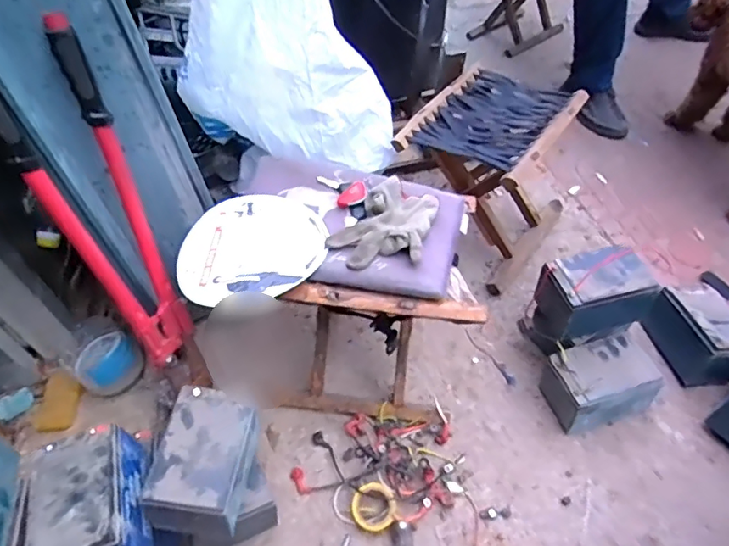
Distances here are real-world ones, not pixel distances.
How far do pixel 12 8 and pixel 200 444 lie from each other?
0.533 meters

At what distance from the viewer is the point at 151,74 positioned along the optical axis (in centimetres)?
69.3

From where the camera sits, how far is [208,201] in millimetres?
858

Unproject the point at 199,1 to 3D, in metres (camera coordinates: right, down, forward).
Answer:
(-0.253, -0.418, 0.823)

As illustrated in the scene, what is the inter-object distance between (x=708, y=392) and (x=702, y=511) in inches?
7.87

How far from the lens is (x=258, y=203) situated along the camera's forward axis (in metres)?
0.814

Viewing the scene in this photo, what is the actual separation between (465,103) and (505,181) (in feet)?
0.859

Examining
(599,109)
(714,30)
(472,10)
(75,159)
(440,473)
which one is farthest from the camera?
(472,10)

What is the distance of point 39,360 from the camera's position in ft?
3.096

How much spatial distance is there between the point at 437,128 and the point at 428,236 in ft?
1.041

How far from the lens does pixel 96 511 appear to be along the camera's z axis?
58.8cm

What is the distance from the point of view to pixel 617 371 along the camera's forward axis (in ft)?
2.783

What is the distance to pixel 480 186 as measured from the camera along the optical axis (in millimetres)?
1031

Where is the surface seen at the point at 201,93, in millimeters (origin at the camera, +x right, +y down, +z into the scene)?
(-281, -309, 922)

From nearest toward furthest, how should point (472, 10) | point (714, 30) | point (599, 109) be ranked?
point (714, 30) < point (599, 109) < point (472, 10)

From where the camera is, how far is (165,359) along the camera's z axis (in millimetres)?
787

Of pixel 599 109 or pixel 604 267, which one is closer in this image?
pixel 604 267

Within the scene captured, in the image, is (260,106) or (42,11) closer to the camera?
(42,11)

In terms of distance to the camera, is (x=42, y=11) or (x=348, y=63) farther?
(x=348, y=63)

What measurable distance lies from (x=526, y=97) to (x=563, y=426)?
24.07 inches

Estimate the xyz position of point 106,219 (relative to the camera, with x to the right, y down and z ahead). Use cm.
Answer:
(-35.9, -7.5, 74.7)

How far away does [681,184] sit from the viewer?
1.336 metres

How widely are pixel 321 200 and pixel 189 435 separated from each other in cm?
37.5
